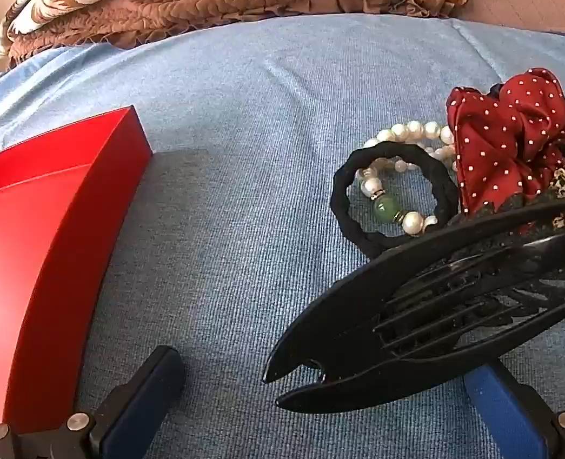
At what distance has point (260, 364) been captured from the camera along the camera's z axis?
0.104 meters

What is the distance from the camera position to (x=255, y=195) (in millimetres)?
152

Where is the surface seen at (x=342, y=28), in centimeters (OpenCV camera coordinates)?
(5.3, -20.2, 28.4)

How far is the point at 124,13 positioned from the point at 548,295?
1.715 feet

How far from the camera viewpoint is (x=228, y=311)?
0.388ft

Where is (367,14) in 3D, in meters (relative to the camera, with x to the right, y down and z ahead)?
(0.090, -0.252, 0.319)

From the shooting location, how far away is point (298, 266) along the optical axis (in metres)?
0.126

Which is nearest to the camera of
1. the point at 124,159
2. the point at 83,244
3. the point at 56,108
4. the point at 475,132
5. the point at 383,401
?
the point at 383,401

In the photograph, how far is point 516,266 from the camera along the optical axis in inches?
2.76

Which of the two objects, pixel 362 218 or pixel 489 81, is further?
pixel 489 81

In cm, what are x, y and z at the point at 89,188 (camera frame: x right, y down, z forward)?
(-8.7, -1.9, 13.0)

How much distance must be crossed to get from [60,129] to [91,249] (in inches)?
3.98

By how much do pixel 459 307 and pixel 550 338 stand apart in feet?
0.179

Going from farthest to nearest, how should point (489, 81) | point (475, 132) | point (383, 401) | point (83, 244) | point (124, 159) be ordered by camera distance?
1. point (489, 81)
2. point (124, 159)
3. point (83, 244)
4. point (475, 132)
5. point (383, 401)

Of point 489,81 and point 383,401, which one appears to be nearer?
point 383,401

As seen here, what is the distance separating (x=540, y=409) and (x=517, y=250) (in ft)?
0.139

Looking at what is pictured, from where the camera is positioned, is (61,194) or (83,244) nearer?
(83,244)

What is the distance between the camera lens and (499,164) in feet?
0.346

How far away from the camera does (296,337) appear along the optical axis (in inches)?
3.18

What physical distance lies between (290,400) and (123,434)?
0.046 metres

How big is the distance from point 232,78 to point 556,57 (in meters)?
0.337

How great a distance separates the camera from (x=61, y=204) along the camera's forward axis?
0.560ft

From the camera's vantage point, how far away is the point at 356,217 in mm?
136
